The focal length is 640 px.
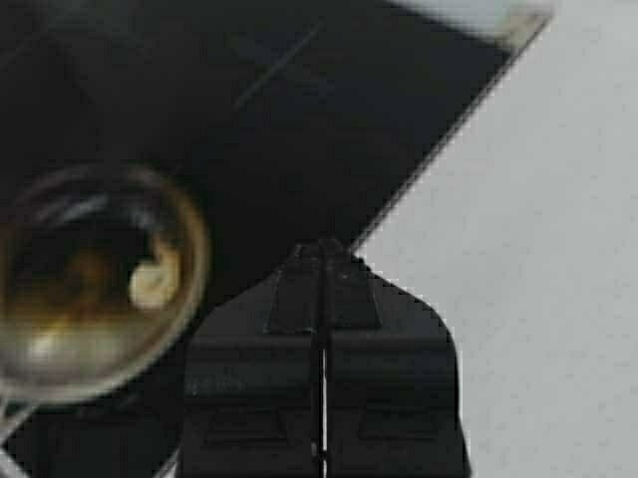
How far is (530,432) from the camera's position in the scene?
0.428m

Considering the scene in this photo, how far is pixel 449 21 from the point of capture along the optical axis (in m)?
0.635

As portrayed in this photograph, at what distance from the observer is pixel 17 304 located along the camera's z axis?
492 mm

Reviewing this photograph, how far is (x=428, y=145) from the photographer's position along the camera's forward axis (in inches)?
21.74

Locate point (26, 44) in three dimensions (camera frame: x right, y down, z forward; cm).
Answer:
(-31.4, -17.7, 63.0)

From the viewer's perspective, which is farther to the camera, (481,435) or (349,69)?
(349,69)

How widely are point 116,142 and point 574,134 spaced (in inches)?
15.78

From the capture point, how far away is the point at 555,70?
0.594m

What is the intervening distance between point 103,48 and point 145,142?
0.132 metres

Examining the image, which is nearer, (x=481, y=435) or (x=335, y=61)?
(x=481, y=435)

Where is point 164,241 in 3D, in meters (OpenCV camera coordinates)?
(-0.143, 0.015, 0.507)

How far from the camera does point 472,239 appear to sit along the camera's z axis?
506mm

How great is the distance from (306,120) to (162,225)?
156 mm

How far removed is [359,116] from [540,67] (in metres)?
0.180

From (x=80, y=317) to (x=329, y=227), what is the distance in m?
0.204

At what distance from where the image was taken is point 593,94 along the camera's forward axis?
0.576 metres

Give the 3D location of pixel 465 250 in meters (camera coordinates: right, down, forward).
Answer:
(0.094, 0.021, 0.501)

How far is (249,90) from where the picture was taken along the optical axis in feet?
1.937

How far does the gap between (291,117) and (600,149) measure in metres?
0.269

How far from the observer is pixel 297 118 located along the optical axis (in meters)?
0.571
